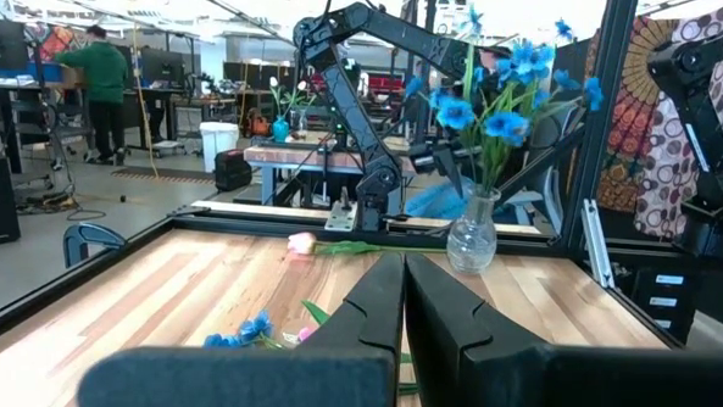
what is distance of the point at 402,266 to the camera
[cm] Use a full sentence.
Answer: The camera sees the point at 402,266 at a depth of 9.3 centimeters.
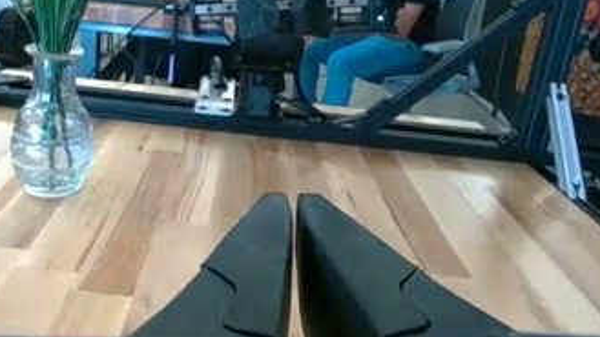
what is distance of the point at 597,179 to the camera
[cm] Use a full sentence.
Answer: The camera sees the point at 597,179 at a depth of 83.2 centimeters.
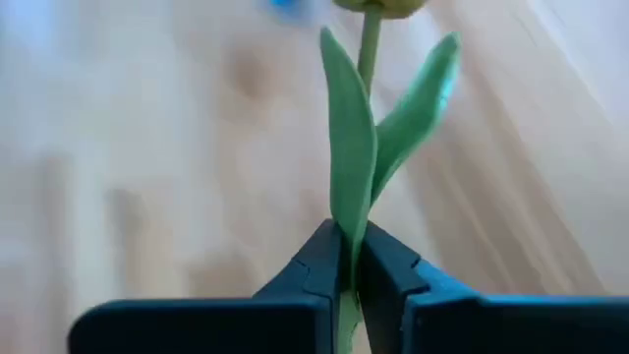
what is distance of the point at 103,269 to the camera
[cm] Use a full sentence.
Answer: The camera sees the point at 103,269 at a depth of 19.4 centimeters.
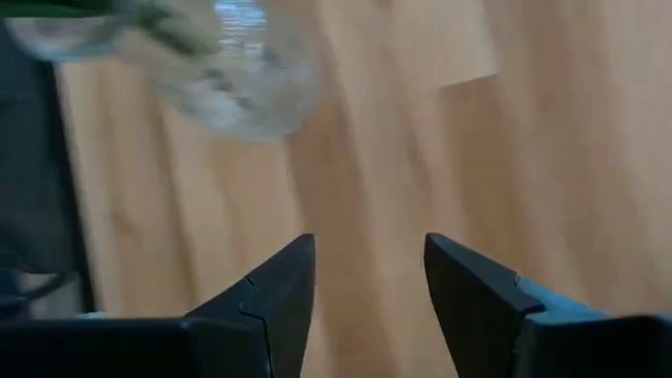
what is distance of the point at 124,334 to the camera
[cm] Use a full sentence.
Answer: The camera sees the point at 124,334 at a depth of 3.6 centimeters.
